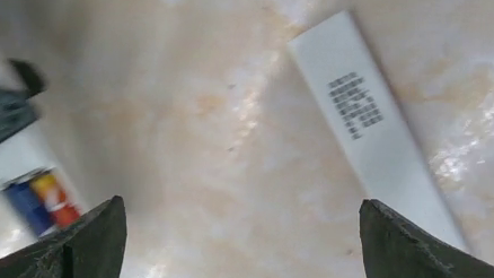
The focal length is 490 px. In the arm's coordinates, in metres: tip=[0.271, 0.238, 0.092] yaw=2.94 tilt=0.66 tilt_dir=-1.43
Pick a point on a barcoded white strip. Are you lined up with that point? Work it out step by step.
Barcoded white strip: pixel (372, 122)
Spot straight below the gripper: (289, 144)
Error right in the picture ~ 0.037 m
Error up in the picture ~ 0.013 m
Picture right, in the arm's axes = (cos(yaw), sin(yaw)) = (cos(2.94), sin(2.94)) = (-0.980, 0.200)
Picture up, in the arm's axes = (-sin(yaw), cos(yaw)) = (-0.200, -0.980)
Move = error right * picture right + error up * picture up = 0.037 * (-0.980, 0.200) + 0.013 * (-0.200, -0.980) = (-0.039, -0.005) m
New position = tip + move = (0.271, 0.238) + (-0.039, -0.005) = (0.232, 0.233) m
Distance to move = sqrt((-0.039)**2 + (-0.005)**2) = 0.039 m
Lined up (within 0.02 m)? 0.039 >= 0.02, so no
